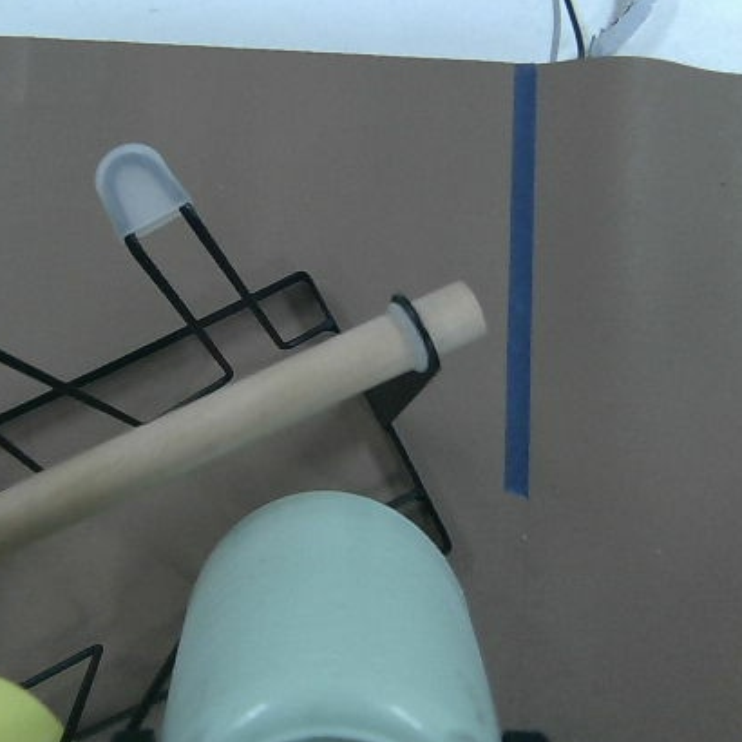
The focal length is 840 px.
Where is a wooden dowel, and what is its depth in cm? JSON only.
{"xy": [91, 456], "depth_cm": 18.4}
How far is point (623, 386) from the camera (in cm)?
35.8
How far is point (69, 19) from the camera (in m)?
0.444
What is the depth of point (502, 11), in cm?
46.8
